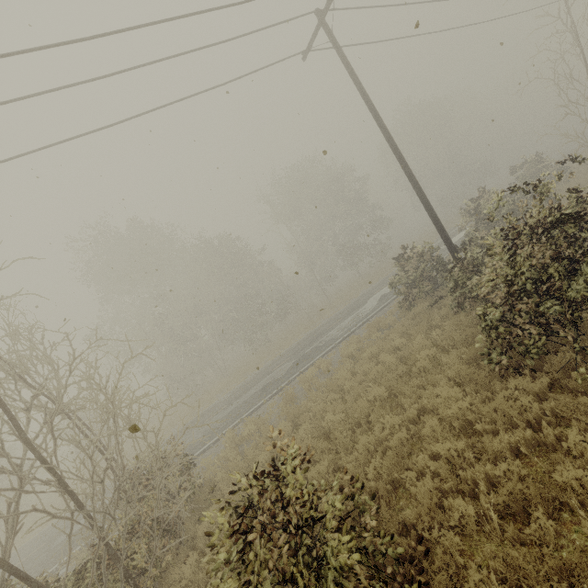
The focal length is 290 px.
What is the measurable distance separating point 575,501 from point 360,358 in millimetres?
9705

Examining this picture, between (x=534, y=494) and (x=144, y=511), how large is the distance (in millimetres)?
7968

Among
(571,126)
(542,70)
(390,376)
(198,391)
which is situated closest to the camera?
(390,376)

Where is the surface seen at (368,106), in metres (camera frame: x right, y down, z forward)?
(2.73, -6.84, 10.70)

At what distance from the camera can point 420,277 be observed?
526 inches

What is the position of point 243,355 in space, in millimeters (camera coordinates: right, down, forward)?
(-5663, 6910, 33250)

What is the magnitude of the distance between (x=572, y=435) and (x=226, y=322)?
1020 inches

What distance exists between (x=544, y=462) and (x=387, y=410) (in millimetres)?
3420

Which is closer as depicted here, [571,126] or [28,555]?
[28,555]

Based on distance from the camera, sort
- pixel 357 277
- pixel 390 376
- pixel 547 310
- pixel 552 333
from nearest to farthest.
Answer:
pixel 547 310, pixel 552 333, pixel 390 376, pixel 357 277

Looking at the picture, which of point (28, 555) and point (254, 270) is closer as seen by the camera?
point (28, 555)

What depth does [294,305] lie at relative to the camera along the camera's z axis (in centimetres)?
3120

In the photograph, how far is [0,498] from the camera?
20.6 meters

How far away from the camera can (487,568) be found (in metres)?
4.09

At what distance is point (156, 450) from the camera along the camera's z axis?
6566 millimetres

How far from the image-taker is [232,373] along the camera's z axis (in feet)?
91.8

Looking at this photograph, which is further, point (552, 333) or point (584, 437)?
point (552, 333)

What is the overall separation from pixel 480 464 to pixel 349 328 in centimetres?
1280

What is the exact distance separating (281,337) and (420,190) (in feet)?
74.1

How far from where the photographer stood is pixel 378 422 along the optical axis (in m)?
8.05

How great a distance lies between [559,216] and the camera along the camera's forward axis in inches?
212

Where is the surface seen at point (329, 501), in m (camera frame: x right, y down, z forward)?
(0.48, 2.81, 3.99)
